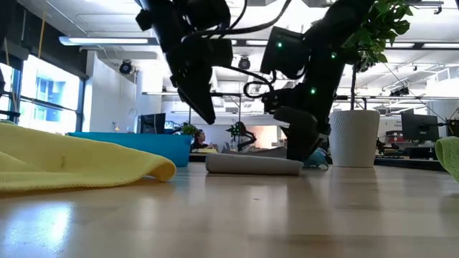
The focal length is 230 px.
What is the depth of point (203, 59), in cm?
35.2
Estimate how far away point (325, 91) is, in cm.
36.1
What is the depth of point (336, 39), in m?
0.370
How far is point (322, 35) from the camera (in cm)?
35.8
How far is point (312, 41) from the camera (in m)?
0.381
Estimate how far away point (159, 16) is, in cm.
37.7
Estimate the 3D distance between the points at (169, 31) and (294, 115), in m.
0.236
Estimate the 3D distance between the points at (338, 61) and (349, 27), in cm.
5.3
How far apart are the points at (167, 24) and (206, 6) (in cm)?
7.1
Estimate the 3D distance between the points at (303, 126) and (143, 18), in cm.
31.1
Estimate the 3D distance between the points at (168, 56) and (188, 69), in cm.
4.6
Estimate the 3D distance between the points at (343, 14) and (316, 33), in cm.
4.5
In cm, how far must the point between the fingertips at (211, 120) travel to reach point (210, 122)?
1.5
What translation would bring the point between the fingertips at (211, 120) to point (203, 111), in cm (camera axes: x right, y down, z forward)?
-1.2, -1.3, -2.3
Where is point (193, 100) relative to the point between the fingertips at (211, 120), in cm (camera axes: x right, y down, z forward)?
-2.5, -2.9, -2.8
